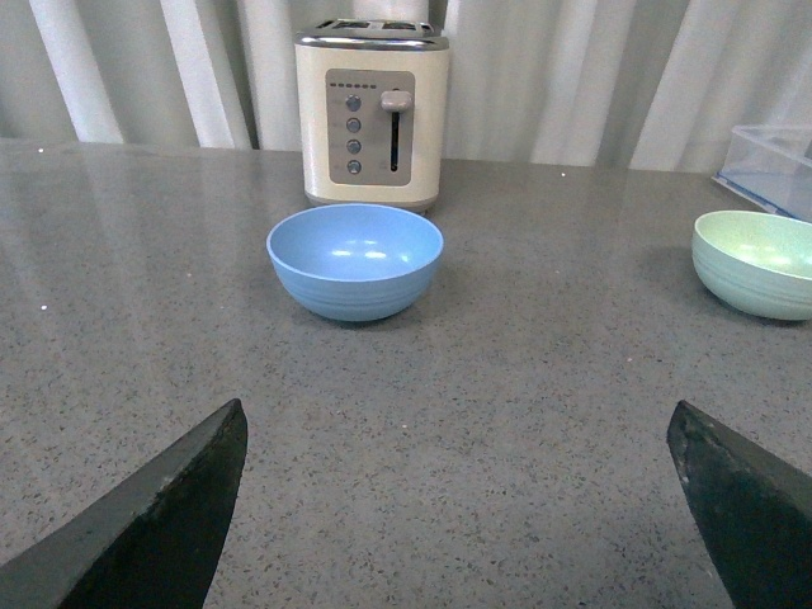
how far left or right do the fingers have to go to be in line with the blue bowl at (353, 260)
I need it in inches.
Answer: 2.1in to the left
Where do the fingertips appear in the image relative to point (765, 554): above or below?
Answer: above
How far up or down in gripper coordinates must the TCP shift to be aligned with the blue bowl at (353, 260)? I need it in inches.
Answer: 4.5in down
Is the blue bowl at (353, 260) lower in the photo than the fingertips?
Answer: no
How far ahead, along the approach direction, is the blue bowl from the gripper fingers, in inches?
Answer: 12.9in
